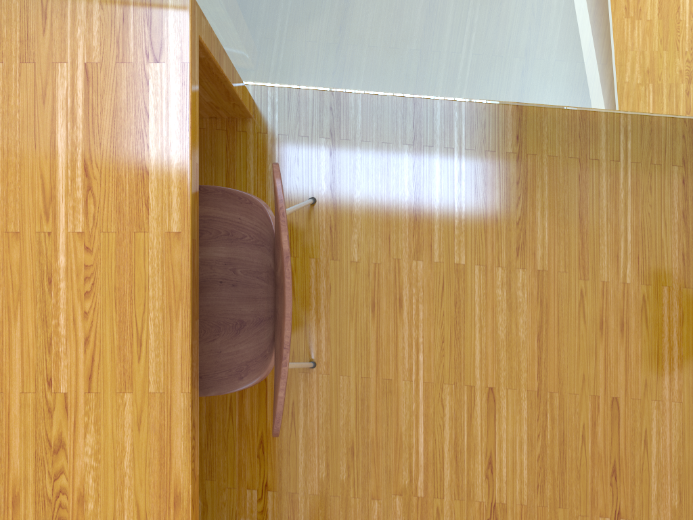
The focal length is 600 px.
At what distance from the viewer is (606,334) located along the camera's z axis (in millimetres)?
1504

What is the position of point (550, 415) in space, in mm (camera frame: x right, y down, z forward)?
(511, 389, 1504)

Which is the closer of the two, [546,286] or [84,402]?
[84,402]

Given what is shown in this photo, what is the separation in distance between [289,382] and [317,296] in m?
0.23

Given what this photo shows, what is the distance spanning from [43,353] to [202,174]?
27.8 inches

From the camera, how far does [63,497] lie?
0.90m

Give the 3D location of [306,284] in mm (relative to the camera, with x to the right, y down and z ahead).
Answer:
(-99, 60, 1505)

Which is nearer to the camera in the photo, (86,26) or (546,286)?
(86,26)

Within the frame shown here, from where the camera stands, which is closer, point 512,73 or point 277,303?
point 277,303

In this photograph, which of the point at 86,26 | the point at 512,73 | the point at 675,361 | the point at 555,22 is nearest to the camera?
the point at 86,26

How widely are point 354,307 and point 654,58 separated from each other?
2.74 feet

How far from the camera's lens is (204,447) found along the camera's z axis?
4.93 ft

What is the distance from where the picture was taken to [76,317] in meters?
0.90

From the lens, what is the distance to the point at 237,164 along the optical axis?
150 centimetres

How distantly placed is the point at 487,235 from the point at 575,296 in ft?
0.88

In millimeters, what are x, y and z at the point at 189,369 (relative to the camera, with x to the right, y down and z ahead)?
(-235, 164, 900)

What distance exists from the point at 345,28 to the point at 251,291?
1.68ft

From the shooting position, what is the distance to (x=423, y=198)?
150 cm

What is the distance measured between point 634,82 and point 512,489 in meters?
1.00

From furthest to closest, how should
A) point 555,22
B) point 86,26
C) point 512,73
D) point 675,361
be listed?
point 675,361, point 512,73, point 555,22, point 86,26

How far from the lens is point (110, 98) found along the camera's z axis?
0.90m

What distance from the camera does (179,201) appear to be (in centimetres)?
90

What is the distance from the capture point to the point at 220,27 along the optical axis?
3.72 feet
